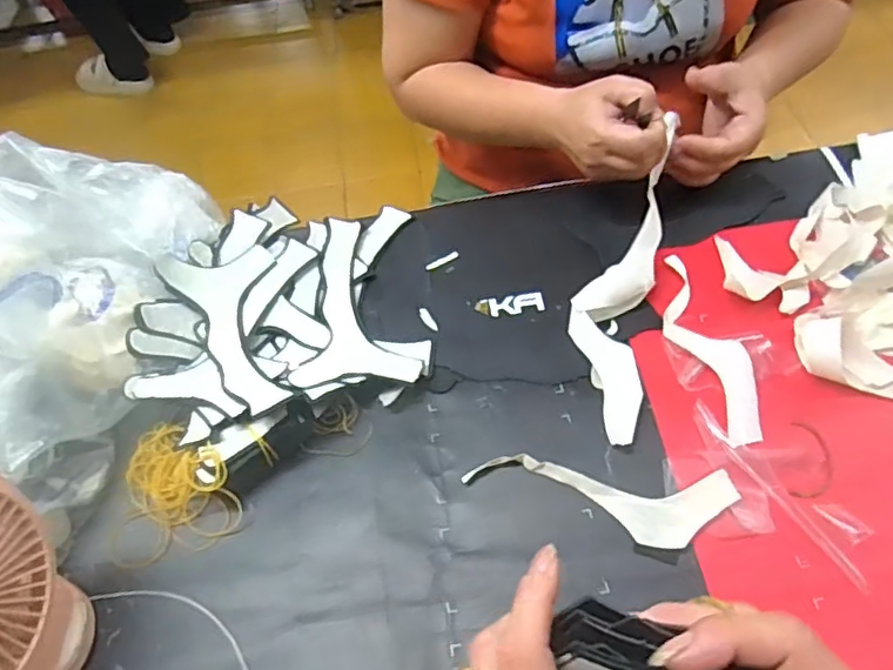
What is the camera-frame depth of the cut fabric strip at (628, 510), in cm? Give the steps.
Opposite edges: (461, 478), (739, 501)
Real size across the line of sight ≈ 18.4 cm
Size in pixels = sqrt((739 - 461)^2 + (501 - 478)^2) = 279 px
Focal length ≈ 660 px
Distance from the camera = focal length * real size / size in pixels = 660 * 18.4 / 279 = 43.5 cm
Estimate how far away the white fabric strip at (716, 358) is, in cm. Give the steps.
Opposite edges: (665, 261), (759, 415)
Real size across the line of sight ≈ 13.5 cm
Size in pixels = sqrt((759 - 665)^2 + (415 - 261)^2) = 180 px
Distance from the camera = focal length * real size / size in pixels = 660 * 13.5 / 180 = 49.5 cm
